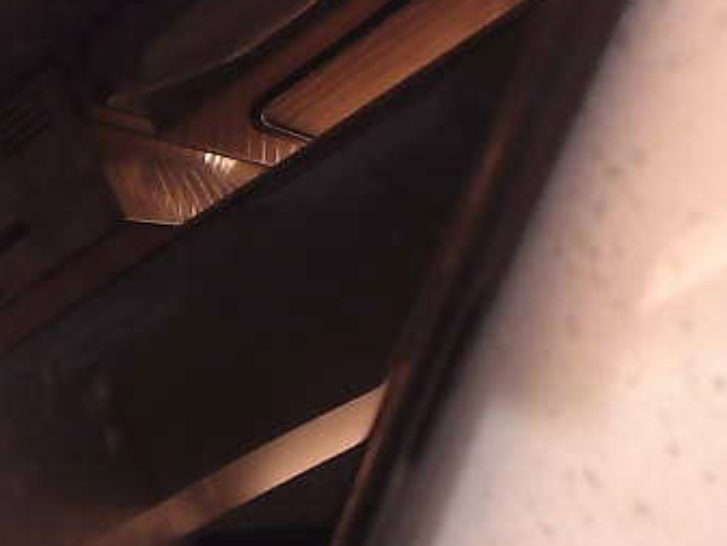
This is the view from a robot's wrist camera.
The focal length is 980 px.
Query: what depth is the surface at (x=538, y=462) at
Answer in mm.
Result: 95 millimeters
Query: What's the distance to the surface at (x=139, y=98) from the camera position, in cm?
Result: 11.1 centimeters
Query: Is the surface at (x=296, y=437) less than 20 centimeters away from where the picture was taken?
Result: yes
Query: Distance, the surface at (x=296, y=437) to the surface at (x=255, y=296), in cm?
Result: 1.5 centimeters
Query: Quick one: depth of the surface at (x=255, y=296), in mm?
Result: 103 millimeters
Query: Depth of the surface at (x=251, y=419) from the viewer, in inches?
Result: 4.1 inches
